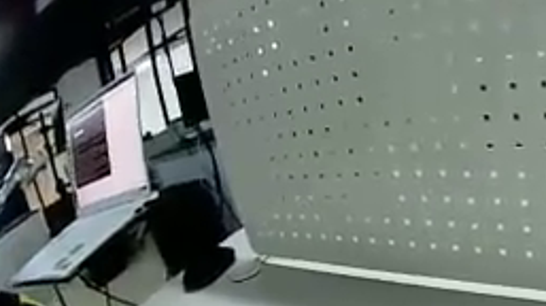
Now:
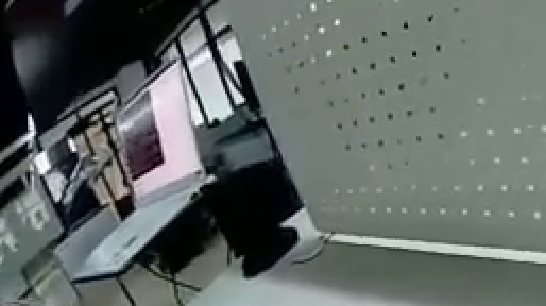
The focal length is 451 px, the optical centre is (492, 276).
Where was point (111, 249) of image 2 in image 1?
[56, 254]
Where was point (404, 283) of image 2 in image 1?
[335, 303]
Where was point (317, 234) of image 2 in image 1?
[254, 256]
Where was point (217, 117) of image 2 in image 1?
[150, 131]
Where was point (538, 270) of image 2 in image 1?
[454, 296]
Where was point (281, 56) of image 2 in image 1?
[238, 86]
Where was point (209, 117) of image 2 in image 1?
[143, 130]
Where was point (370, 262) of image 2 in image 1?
[304, 283]
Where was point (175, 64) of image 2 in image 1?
[132, 78]
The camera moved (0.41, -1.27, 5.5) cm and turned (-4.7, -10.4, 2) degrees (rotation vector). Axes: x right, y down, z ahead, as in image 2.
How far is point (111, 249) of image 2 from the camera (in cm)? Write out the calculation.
Same point in image 1: (56, 254)
Lens distortion: too large to triangulate
Depth by eye ≈ 60.9 cm
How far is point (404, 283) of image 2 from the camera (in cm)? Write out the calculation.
Same point in image 1: (335, 303)
Lens distortion: too large to triangulate
Depth by eye ≈ 44.6 cm
